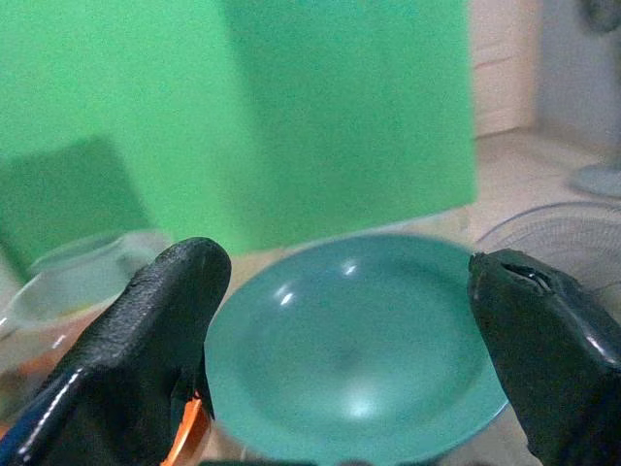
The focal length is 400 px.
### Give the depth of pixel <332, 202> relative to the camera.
17.1in, roughly.

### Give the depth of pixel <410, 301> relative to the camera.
12.2in, roughly.

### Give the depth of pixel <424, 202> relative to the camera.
17.3in, roughly.

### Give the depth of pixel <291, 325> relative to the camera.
12.6in, roughly.

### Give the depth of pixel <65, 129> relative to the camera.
15.8in, roughly.

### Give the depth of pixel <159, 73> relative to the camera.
14.7in, roughly.

